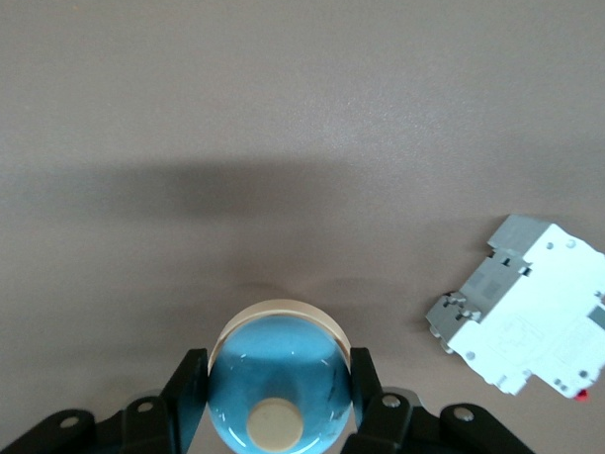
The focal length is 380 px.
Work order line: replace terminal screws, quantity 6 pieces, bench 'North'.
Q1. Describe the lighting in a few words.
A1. Dim and soft, with blurred shadows.

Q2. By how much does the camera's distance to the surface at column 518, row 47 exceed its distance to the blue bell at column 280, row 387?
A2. 4.9 centimetres

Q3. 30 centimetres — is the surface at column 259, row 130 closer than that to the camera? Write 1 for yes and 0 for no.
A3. 1

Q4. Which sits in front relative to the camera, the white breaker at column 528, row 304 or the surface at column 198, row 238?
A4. the white breaker at column 528, row 304

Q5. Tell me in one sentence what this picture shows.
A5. A black gripper has its fingers on either side of a shiny blue dome with a cream knob, while a white and grey device lies to the right on a plain greyish surface.

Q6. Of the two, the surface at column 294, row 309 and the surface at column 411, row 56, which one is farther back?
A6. the surface at column 411, row 56

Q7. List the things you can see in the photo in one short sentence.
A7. A shiny blue domed object with a cream rim and knob, a white and grey electrical device, and two black gripper fingers are in view.

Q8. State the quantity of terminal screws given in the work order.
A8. The work order gives a quantity of 6 pieces.

